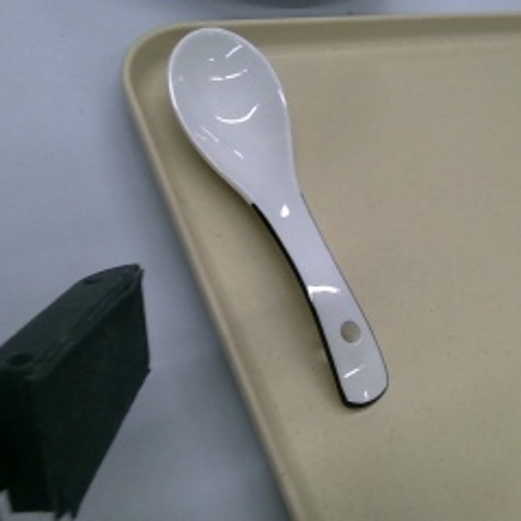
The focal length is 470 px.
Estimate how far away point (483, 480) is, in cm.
13.4
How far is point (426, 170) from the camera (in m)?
0.19
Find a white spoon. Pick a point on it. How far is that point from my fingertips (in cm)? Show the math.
Where the fingertips would meet: at (331, 287), depth: about 11.2 cm
White spoon: at (274, 196), depth: about 15.8 cm
Ahead = object depth - fingertip depth = 15.8 - 11.2 = 4.6 cm
Right of the fingertips: about -1.5 cm
Down from the fingertips: about -2.8 cm
Total distance = sqrt(ahead^2 + right^2 + down^2) = sqrt(4.6^2 + (-1.5)^2 + (-2.8)^2) = 5.6 cm
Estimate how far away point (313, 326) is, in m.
0.14
